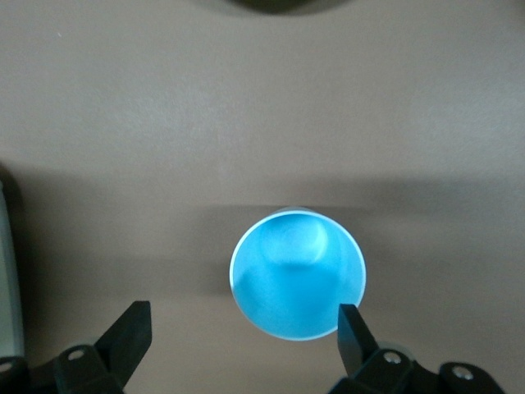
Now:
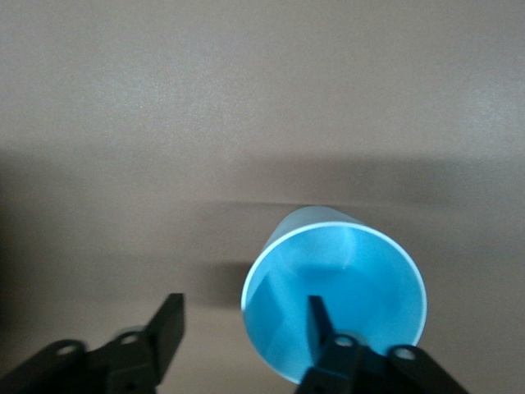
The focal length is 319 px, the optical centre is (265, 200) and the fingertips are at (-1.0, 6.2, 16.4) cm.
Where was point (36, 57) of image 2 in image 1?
[71, 95]
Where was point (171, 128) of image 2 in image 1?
[176, 147]
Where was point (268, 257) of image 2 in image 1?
[253, 248]
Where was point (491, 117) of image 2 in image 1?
[429, 132]
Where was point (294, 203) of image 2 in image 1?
[276, 204]
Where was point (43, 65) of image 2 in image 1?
[77, 101]
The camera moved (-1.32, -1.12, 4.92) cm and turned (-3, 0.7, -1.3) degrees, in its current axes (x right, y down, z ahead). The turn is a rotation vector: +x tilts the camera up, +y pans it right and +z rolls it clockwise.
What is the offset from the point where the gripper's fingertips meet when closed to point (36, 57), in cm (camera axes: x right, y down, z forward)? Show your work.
Match in image 1: (71, 95)
Lens distortion: small
With the camera's turn undone = (71, 95) rotated by (3, -0.7, 1.3) degrees = (64, 71)
Disparity in x = 64 − 36 = 28 px
Pixels from centre = 64 − 265 = -201 px
Depth = (focal length × move right − pixels from centre × move ahead) ÷ disparity = (319 × (-1.32) − (-201) × 4.92) ÷ 28 = (-421.08 − (-988.92)) ÷ 28 = 567.84 ÷ 28 = 20.3 cm
Right of the camera ≈ -14.7 cm
Down from the camera ≈ -9.2 cm
From the fingertips = (right, down, depth) − fingertips = (-14.7, -9.2, 20.3) − (-1.0, 6.2, 16.4) = (-13.7, -15.4, 3.9) cm
Between the fingers? no
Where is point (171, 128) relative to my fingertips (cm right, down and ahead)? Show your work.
Match in image 1: (176, 147)
Lens distortion: small
With the camera's turn undone = (176, 147) rotated by (3, -0.7, 1.3) degrees = (172, 127)
Disparity in x = 172 − 171 = 1 px, too small to triangulate
Depth by eye ≈ 20.5 cm
Right of the camera = (x − centre x) × depth ÷ focal length = (171 − 265) × 20.5 ÷ 319 = -6.0 cm
Down from the camera = (y − centre y) × depth ÷ focal length = (128 − 200) × 20.5 ÷ 319 = -4.6 cm
From the fingertips = (right, down, depth) − fingertips = (-6.0, -4.6, 20.5) − (-1.0, 6.2, 16.4) = (-5.0, -10.8, 4.1) cm
Between the fingers? no
